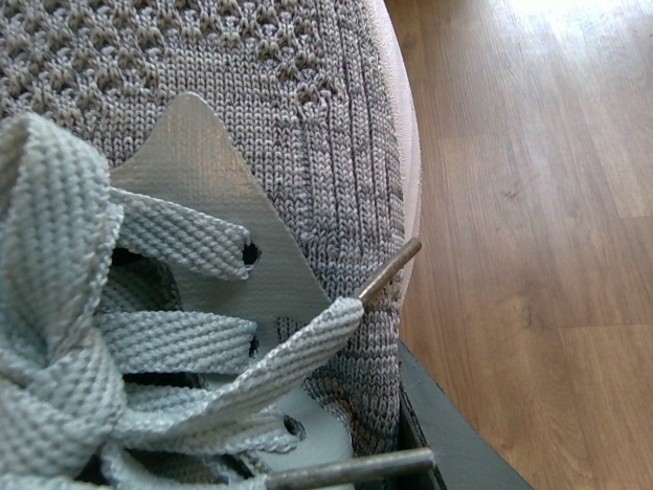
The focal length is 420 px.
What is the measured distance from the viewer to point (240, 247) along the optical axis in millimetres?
80

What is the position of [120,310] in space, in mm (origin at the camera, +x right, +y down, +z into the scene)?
(-35, 11, 71)

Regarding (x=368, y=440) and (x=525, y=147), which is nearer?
(x=368, y=440)

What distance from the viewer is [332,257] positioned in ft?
0.270

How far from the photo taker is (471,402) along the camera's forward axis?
1.555ft

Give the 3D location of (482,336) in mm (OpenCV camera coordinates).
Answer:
(189, 111, 501)

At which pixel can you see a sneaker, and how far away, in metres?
(255,98), 0.092 metres

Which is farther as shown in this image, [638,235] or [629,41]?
[629,41]

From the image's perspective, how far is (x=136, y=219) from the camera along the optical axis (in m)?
0.071

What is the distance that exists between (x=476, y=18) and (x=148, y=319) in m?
0.824

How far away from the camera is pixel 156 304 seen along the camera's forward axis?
0.075 metres

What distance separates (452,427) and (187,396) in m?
0.043

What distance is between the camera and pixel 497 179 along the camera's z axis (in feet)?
1.915

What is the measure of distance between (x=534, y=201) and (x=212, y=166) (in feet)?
1.847

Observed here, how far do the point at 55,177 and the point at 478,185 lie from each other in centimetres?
58.8

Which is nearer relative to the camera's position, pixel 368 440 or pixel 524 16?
pixel 368 440

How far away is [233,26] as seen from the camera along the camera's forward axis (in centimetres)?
9.6

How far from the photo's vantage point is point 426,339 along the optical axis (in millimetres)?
513
